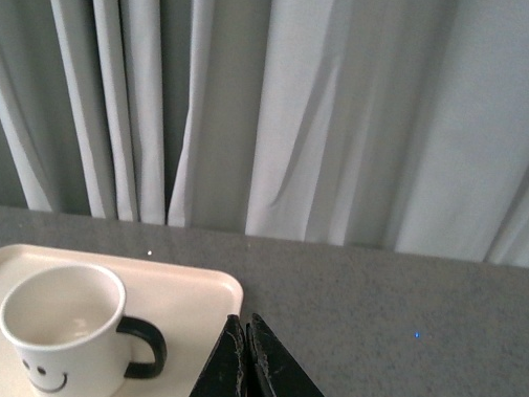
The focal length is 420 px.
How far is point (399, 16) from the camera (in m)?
0.38
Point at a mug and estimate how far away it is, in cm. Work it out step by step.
Pixel: (65, 323)
Endpoints: (48, 269), (114, 392)
Size in pixels = sqrt((114 - 48)^2 + (392 - 269)^2) = 140 px
Real size ≈ 11.5 cm
Distance = focal length * real size / size in pixels = 420 * 11.5 / 140 = 34.5 cm
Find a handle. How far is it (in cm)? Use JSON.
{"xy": [134, 327], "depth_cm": 31.5}
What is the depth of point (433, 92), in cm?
41.5
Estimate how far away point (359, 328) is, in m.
0.42
